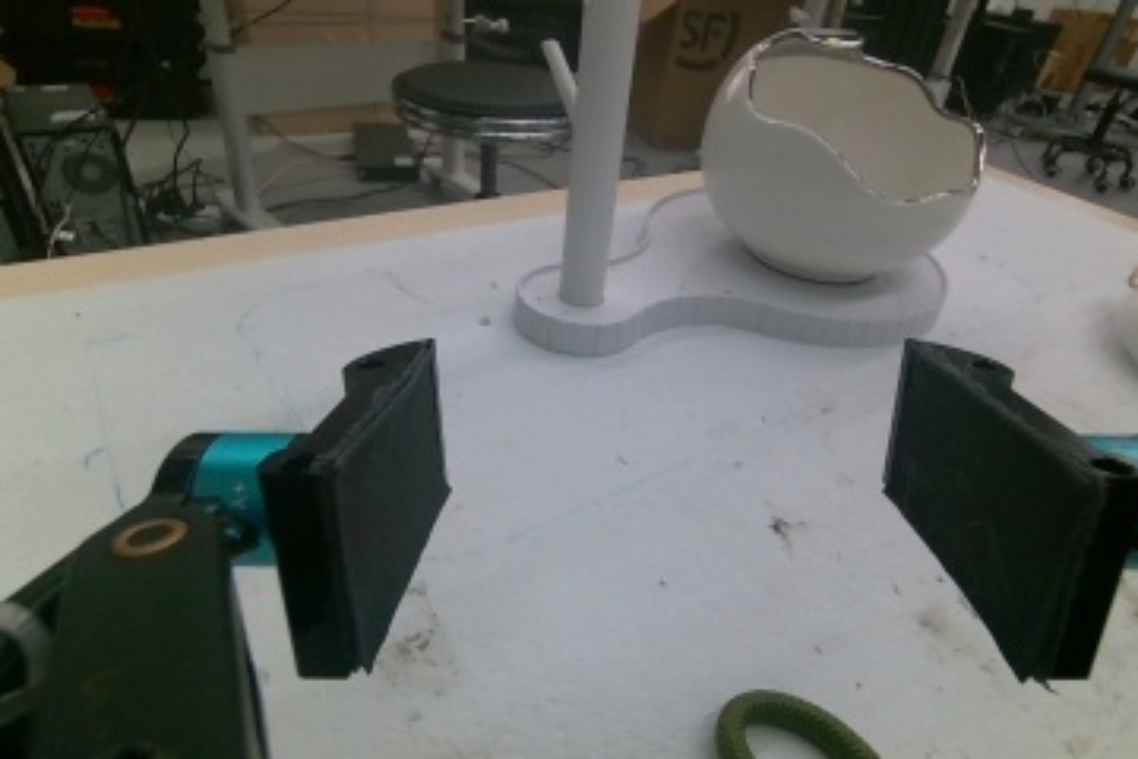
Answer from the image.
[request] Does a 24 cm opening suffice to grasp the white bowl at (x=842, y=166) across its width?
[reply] yes
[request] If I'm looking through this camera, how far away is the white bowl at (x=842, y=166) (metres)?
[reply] 0.291 m
